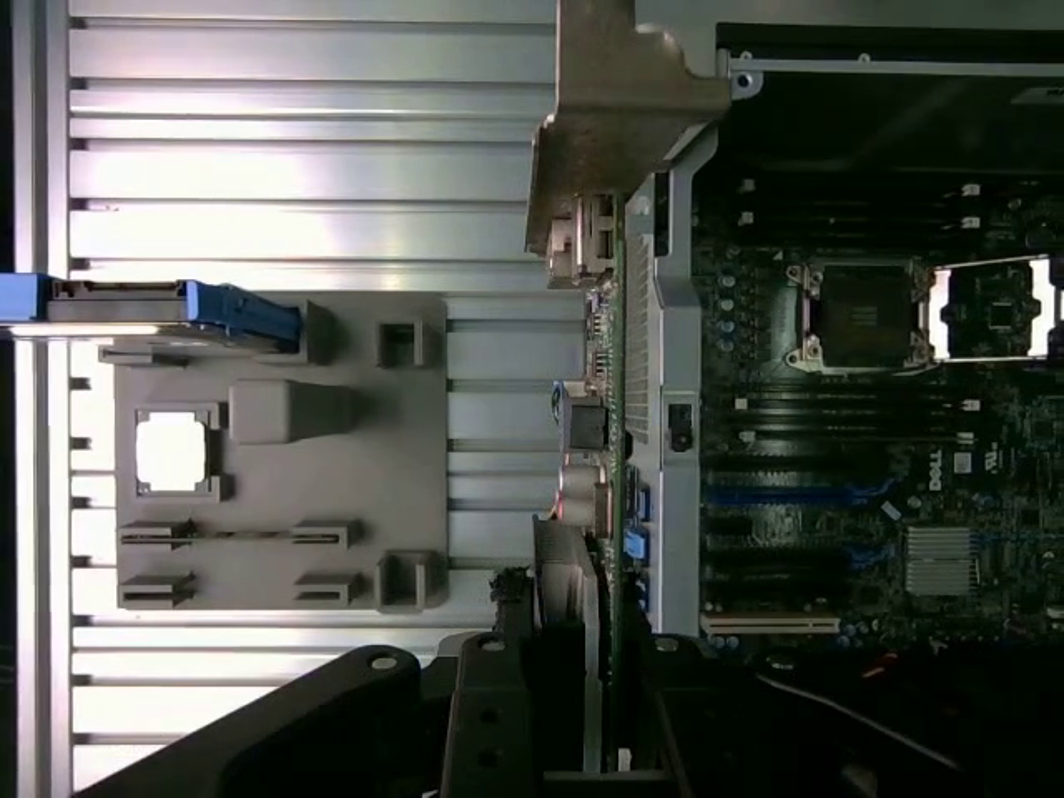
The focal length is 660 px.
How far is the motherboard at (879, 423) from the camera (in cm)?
43.0
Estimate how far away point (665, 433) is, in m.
0.271
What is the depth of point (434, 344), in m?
0.432
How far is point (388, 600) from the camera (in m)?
0.401
